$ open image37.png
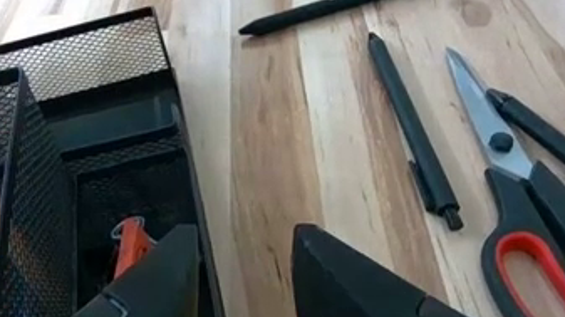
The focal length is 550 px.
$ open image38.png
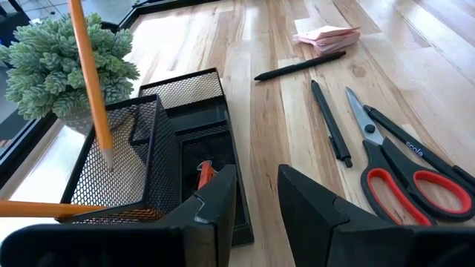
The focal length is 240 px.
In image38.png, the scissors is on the right.
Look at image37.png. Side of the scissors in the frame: right.
